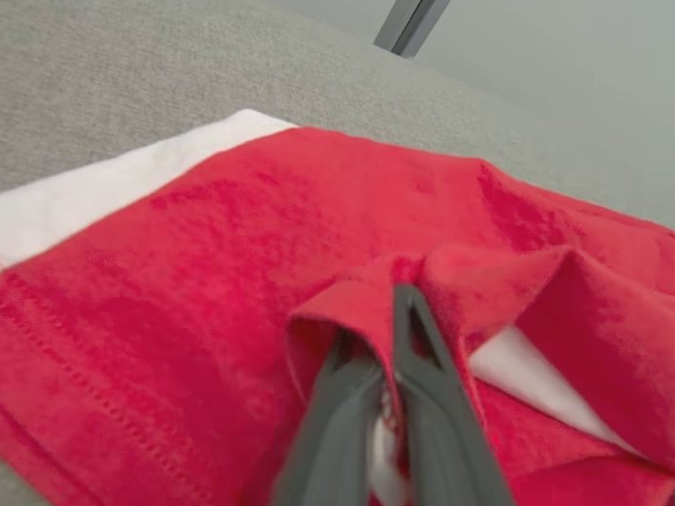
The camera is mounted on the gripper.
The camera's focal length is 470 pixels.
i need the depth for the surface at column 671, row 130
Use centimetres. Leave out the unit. 78.4
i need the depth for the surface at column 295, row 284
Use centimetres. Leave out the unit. 12.7
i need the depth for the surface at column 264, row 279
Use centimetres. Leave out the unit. 12.7
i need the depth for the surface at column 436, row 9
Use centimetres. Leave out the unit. 59.8
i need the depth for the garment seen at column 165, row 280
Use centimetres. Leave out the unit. 12.0
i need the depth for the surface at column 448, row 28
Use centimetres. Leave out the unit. 61.9
